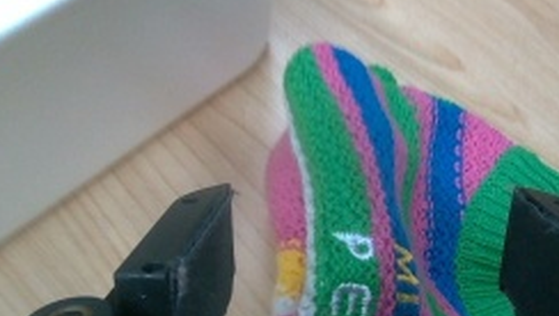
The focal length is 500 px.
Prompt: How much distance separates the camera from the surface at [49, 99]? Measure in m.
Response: 0.152 m.

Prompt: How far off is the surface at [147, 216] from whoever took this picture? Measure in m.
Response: 0.189 m.

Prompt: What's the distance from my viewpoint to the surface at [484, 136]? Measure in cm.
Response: 18.0 cm.

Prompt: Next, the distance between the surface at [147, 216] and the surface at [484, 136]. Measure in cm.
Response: 12.9 cm.

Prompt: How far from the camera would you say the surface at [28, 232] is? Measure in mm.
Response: 185 mm.

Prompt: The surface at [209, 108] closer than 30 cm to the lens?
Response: Yes.

